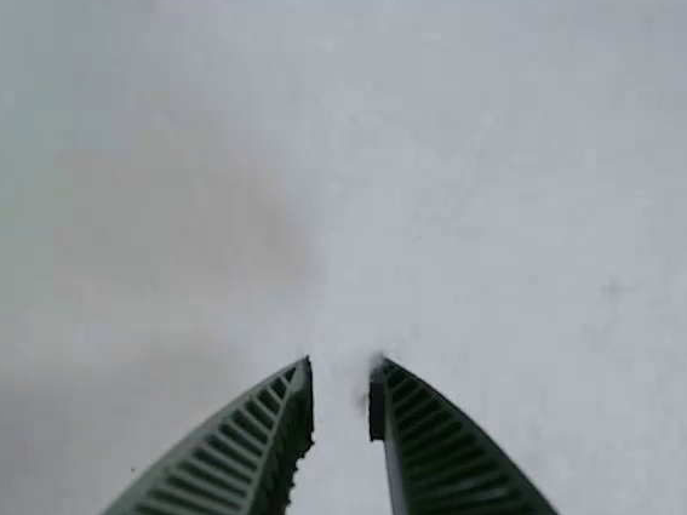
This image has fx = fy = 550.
Q1. How far from the camera would you say the spot at (351, 493) is? A rough figure will do. Don't use digits.
A1. sixteen centimetres

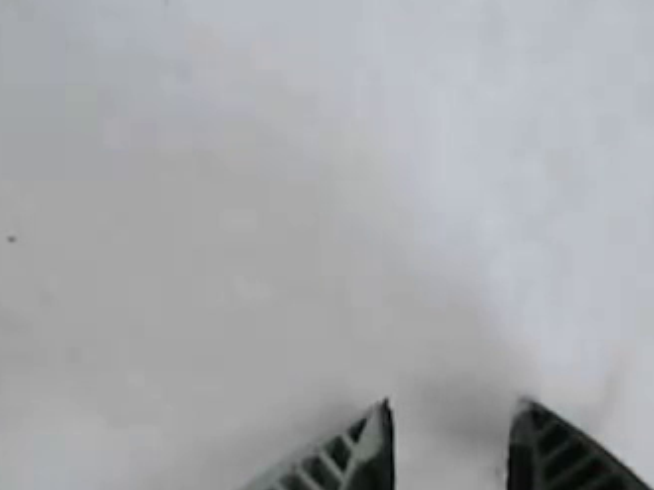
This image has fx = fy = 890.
Q2. How far from the camera would you say the spot at (440, 52) is? A rough figure will do. Don't use digits.
A2. twelve centimetres

